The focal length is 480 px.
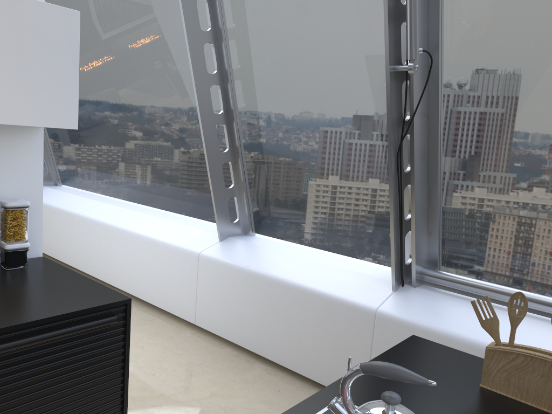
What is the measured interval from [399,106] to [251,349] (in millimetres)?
1933

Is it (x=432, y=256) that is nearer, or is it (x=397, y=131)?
(x=397, y=131)

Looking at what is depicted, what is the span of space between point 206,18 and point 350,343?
2509 millimetres

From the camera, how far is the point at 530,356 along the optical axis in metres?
1.35

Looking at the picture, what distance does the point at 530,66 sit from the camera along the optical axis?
227 cm

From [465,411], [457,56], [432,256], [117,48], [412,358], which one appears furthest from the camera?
[117,48]

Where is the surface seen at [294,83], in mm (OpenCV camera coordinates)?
(121, -831, 3212)

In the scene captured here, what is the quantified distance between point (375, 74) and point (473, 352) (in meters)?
1.61

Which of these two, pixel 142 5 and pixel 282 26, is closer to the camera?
pixel 282 26

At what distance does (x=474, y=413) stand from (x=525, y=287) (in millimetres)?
1603

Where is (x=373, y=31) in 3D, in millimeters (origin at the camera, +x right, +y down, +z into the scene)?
(557, -999, 2721)

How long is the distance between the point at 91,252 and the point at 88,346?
123 inches

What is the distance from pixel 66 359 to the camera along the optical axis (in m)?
1.79

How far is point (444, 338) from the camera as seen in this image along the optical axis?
246 cm

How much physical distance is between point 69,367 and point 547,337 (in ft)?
7.08

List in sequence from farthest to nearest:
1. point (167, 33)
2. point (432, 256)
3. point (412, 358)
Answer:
point (167, 33)
point (432, 256)
point (412, 358)

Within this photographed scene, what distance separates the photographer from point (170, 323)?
3.89 metres

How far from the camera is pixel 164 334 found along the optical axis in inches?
145

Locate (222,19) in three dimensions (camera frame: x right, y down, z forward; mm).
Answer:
(-383, -1354, 3447)

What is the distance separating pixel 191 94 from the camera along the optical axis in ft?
12.9

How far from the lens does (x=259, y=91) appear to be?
3439 mm

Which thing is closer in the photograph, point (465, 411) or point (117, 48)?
point (465, 411)

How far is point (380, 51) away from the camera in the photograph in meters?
2.73
